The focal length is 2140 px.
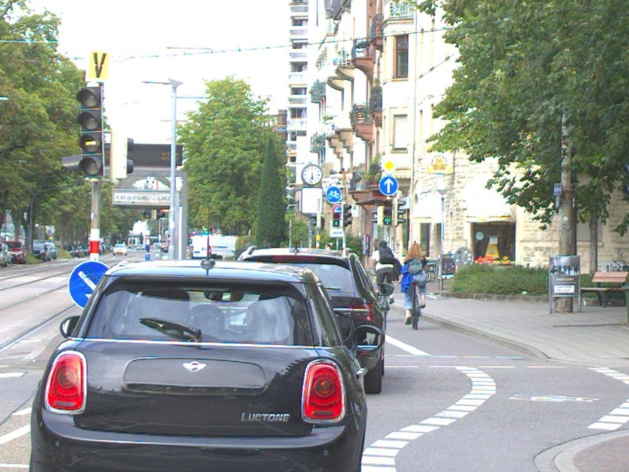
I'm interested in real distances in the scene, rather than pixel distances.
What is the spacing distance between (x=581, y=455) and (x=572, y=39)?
706 inches

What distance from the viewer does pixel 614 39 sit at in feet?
109

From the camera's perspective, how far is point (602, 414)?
807 inches

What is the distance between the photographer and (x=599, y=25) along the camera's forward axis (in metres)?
34.1

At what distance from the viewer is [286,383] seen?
395 inches

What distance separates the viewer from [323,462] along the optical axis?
33.2ft

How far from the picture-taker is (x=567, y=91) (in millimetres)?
42167

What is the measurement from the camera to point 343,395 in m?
10.3

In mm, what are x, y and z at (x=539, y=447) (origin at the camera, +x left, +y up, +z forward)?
(-1834, -1716, 17475)

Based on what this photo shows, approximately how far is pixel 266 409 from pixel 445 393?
38.8 ft

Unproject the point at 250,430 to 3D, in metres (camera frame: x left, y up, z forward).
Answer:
(0.31, -0.92, 10.20)

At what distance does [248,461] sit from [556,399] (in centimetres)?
1171

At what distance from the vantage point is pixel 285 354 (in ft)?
33.7

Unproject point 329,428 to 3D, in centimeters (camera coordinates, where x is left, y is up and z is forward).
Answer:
(-7, -91, 1019)

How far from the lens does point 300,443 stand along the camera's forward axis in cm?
1019
